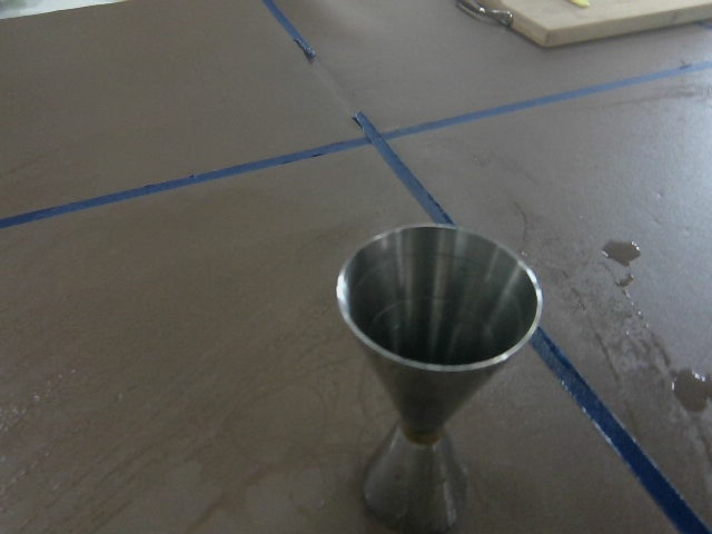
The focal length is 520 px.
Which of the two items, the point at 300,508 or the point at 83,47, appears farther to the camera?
the point at 83,47

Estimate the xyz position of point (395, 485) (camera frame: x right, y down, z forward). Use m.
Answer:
(0.014, 0.079, 0.190)

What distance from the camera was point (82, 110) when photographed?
0.42m

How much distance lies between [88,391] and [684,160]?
391 millimetres

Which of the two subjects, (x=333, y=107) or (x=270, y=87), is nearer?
(x=333, y=107)

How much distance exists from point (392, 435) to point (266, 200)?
191mm

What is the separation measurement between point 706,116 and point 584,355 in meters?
0.28

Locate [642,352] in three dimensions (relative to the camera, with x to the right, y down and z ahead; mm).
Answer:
(136, 39, 246)

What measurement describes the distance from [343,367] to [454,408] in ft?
0.35

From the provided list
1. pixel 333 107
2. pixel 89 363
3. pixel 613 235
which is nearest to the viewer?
pixel 89 363

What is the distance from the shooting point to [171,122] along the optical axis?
16.03 inches

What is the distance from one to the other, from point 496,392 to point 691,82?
36.9 cm

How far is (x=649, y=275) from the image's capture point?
0.28m

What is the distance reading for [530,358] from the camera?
0.24m

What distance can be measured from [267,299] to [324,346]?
0.04m

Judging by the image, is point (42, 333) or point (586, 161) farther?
point (586, 161)

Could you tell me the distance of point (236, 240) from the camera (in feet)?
1.01

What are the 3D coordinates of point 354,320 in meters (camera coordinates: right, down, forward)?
(-0.001, 0.013, 0.135)

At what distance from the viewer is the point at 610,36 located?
0.51 m

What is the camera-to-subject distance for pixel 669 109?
40.6cm

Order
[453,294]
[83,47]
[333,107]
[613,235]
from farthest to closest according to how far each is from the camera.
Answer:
[83,47] > [333,107] > [613,235] > [453,294]

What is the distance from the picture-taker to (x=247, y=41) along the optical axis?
51.8 cm

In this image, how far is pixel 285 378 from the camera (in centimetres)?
24.0
